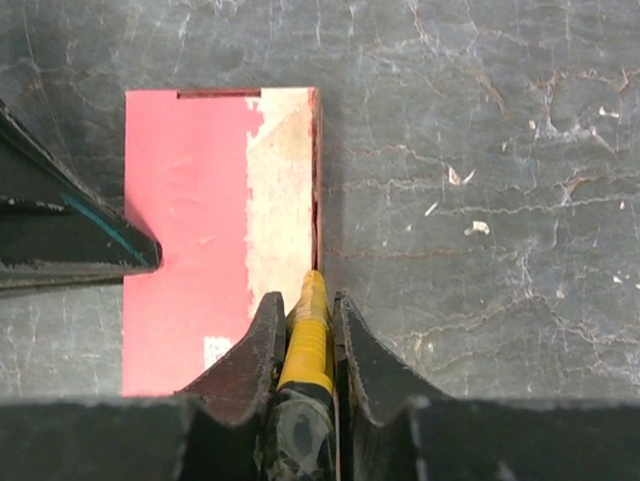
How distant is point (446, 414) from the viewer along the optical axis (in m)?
0.034

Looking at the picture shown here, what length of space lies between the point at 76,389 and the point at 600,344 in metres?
0.239

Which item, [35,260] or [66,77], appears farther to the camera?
[66,77]

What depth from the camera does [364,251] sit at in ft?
0.730

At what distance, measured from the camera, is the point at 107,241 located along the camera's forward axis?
0.185 m

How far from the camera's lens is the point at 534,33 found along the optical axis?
0.730 feet

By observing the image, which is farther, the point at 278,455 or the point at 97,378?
the point at 97,378

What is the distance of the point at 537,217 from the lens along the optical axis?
0.721ft

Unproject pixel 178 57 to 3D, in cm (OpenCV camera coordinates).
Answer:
(-6.6, -8.5, 22.9)

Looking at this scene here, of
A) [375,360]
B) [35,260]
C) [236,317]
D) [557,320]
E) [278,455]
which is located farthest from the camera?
[557,320]

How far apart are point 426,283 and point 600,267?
77 mm

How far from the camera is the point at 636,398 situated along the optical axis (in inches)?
8.47

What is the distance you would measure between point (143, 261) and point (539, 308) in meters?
0.170

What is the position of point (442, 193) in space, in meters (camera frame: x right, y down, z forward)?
(0.055, -0.021, 0.222)

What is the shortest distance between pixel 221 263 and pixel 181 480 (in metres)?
0.163

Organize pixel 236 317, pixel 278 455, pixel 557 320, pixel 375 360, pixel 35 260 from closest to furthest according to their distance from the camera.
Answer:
1. pixel 278 455
2. pixel 375 360
3. pixel 35 260
4. pixel 236 317
5. pixel 557 320

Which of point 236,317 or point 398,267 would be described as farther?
point 398,267

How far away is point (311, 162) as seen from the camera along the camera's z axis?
19.7cm

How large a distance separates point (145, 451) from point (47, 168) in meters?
0.173

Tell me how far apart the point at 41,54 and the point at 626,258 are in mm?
285

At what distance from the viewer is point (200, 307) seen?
0.643 ft

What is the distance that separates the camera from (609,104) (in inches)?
8.66

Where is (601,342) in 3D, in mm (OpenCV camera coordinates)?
(125, 45, 217)
